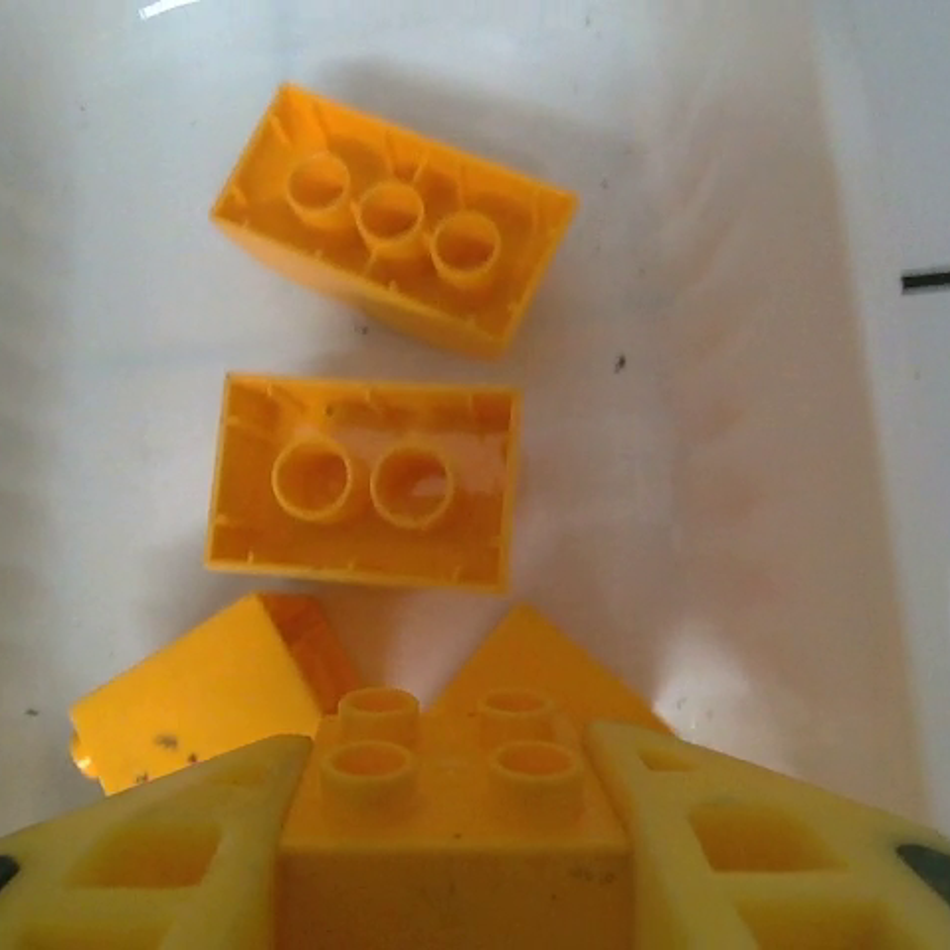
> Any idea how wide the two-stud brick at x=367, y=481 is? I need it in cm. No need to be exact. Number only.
3
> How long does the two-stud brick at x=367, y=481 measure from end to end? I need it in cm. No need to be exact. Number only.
5
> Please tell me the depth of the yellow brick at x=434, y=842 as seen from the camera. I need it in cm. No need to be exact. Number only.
6
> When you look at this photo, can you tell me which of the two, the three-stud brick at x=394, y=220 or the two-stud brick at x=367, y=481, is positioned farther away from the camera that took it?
three-stud brick
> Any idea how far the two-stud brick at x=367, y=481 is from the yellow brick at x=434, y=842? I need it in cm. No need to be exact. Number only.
7
